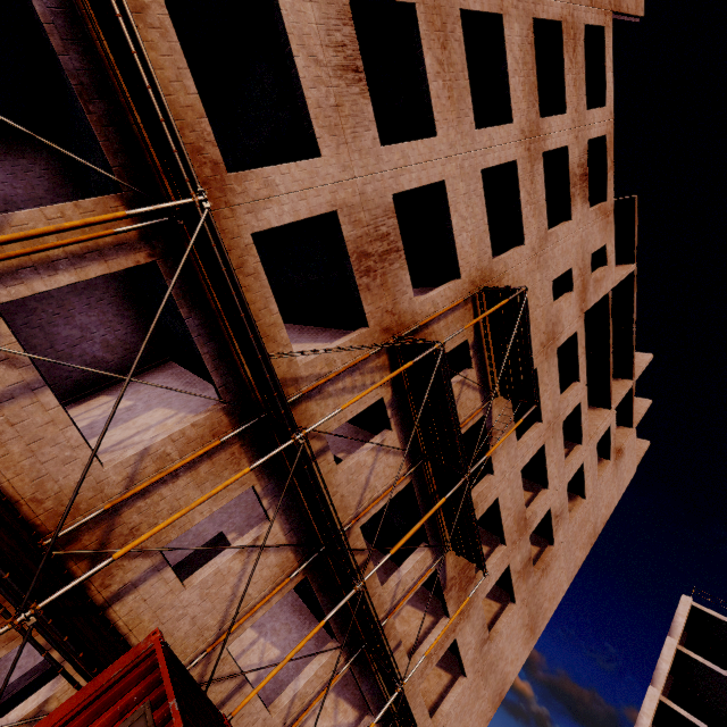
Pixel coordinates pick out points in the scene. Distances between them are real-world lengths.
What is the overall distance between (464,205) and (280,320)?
7.03 metres

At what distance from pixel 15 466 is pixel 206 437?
273 cm

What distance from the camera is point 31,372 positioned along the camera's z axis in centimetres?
542

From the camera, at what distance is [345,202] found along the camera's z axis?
27.7ft

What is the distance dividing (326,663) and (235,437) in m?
7.40

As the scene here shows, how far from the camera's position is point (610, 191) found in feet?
58.3

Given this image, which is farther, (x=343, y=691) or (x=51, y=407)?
(x=343, y=691)

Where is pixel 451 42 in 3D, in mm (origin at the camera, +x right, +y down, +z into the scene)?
(2380, -8676, 9828)

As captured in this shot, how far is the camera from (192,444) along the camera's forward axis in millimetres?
7016

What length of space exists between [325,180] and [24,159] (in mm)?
9697

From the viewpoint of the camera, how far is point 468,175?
1101 cm

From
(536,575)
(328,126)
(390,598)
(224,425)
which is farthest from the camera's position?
(536,575)

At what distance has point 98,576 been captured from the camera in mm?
6324

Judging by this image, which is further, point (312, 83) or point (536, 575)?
point (536, 575)

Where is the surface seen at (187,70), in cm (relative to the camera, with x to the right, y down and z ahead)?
(-296, -494, 614)

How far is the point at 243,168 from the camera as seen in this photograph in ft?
37.6

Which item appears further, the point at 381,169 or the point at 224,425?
the point at 381,169

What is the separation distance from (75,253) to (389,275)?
21.3 ft

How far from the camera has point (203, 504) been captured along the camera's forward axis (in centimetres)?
731

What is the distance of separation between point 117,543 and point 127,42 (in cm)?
746

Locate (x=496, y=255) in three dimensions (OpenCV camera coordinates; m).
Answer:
(5.54, -4.50, 15.09)

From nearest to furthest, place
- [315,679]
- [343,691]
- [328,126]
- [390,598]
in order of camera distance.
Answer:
[328,126], [315,679], [390,598], [343,691]

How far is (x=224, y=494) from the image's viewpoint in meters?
7.55
